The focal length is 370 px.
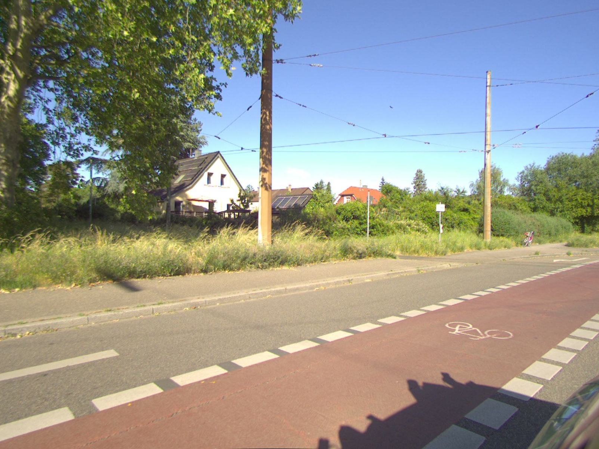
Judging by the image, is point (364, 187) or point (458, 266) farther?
point (364, 187)

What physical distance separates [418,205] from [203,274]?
22756mm

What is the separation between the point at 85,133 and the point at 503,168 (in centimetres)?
6774

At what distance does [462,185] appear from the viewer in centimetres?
3436

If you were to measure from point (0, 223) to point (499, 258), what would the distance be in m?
18.0

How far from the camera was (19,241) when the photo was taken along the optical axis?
29.1 feet

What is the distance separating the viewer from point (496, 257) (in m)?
17.2

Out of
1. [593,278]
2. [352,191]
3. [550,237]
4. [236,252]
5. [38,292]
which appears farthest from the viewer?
[352,191]

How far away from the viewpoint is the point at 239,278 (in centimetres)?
875

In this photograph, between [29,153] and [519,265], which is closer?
[519,265]

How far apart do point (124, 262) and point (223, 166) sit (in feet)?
108

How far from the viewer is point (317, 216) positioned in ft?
73.8

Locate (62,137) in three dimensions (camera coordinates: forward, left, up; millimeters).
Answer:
(15531, 10314, 3655)

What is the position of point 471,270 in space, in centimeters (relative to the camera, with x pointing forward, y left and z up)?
(1238, -551, -143)

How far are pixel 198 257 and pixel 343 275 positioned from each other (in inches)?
150

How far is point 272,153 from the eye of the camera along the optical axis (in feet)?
42.0

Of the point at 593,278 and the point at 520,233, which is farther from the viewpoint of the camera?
the point at 520,233

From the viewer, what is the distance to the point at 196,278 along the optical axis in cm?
845

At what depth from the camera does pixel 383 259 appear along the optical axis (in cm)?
1377

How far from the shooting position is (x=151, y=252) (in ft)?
28.4

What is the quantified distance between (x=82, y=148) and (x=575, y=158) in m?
53.3

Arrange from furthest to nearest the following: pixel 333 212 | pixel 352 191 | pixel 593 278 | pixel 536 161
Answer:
1. pixel 352 191
2. pixel 536 161
3. pixel 333 212
4. pixel 593 278

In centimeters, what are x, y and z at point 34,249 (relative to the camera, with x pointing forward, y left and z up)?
(771, 574, -52)
